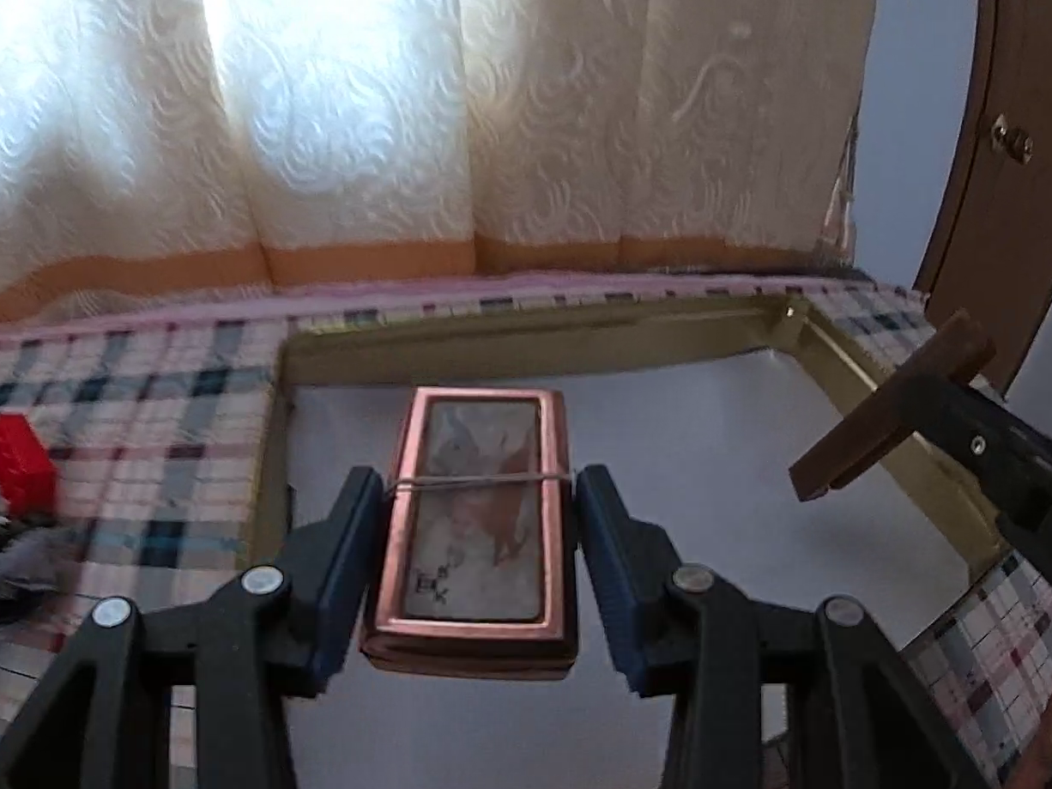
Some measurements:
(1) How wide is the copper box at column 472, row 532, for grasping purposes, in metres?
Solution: About 0.035 metres.
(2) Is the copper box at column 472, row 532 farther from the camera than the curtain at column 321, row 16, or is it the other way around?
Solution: It's the curtain.
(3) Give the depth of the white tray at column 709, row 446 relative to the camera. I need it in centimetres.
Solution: Roughly 23.1 centimetres from the viewpoint.
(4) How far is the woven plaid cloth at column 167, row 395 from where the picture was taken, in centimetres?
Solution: About 25.5 centimetres from the camera.
